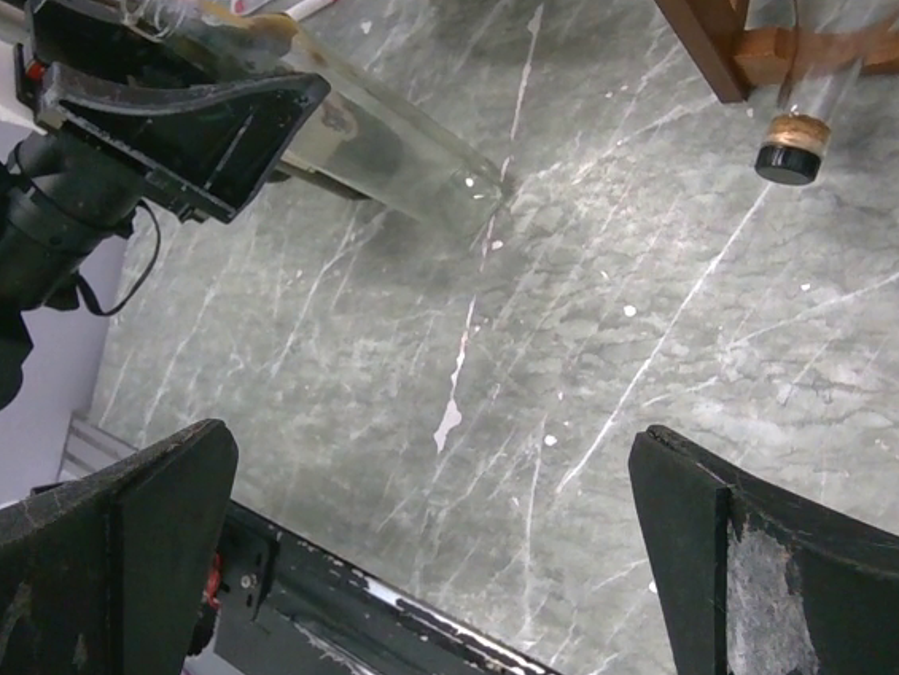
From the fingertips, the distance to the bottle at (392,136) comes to 12 inches.
